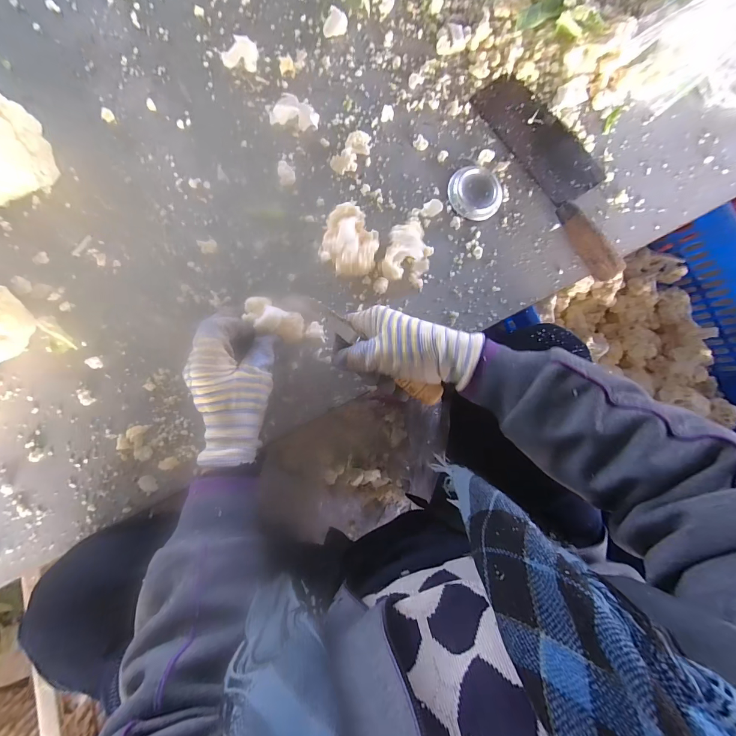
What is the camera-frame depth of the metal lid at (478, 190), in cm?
38.8
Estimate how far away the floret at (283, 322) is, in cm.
33.2
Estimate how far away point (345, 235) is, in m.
0.328
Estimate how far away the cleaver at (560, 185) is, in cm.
39.4
